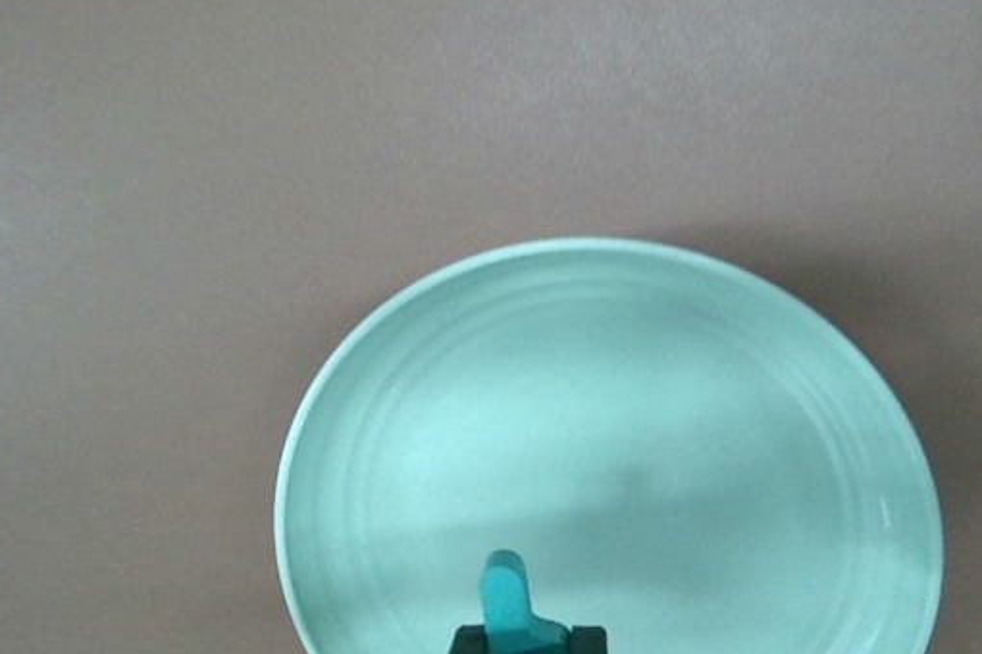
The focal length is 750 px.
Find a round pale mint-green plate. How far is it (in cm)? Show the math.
Location: (632, 416)
Edges: (284, 455), (939, 526)
Size in the image = sqrt((939 - 284)^2 + (526 - 455)^2) = 659 px
Real size: about 18.8 cm
Distance = focal length * real size / size in the image = 750 * 18.8 / 659 = 21.4 cm
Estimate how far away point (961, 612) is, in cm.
23.8
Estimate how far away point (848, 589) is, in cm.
22.6
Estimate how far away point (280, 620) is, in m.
0.269
